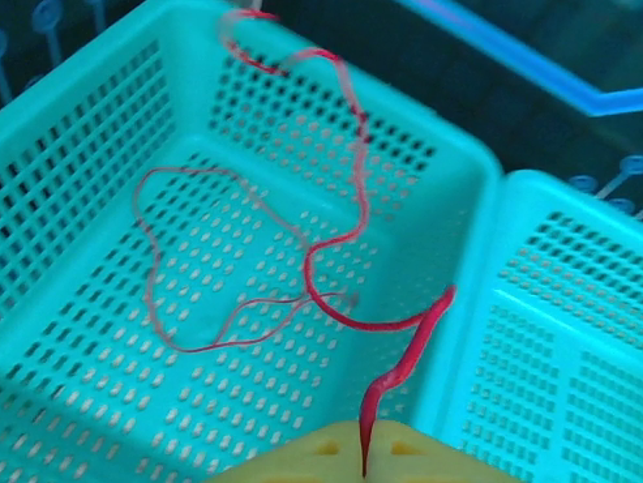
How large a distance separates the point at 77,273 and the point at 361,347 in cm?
19.3

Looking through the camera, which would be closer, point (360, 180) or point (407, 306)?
point (407, 306)

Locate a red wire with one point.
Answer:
[408, 360]

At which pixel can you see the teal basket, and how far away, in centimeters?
(46, 199), 30.0 centimeters

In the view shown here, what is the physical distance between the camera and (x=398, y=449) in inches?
3.09

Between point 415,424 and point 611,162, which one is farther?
point 611,162

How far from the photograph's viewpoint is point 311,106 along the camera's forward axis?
0.378 meters

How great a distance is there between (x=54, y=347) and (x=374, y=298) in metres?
0.216

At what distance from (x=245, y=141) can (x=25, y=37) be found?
0.169 meters

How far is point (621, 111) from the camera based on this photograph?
350 millimetres

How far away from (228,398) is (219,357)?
0.028 metres

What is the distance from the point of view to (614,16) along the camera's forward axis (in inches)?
12.30

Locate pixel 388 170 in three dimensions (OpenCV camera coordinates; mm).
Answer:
(51, -54, 388)

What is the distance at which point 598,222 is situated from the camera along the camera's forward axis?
0.361 m

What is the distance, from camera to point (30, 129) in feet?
0.890

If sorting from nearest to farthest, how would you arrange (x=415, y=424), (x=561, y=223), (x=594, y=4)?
(x=415, y=424), (x=594, y=4), (x=561, y=223)

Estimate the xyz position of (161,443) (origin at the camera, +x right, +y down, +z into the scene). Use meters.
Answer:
(-0.094, 0.119, 0.300)

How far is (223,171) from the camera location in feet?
1.354

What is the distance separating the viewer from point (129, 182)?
0.373 meters
